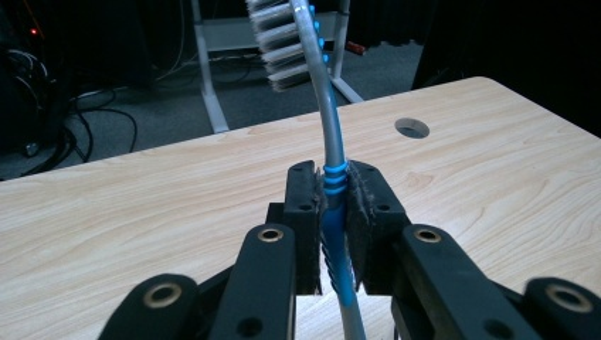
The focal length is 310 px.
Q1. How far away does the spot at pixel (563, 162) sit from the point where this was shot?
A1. Depth: 16.1 in.

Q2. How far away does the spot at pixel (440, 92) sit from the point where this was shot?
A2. Depth: 20.7 in.

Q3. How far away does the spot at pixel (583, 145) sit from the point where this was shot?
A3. Depth: 17.3 in.

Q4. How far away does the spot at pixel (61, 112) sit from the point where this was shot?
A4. Depth: 53.0 in.

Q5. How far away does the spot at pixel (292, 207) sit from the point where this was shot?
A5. Depth: 3.2 in.

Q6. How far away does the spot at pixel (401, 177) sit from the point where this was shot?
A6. Depth: 14.5 in.

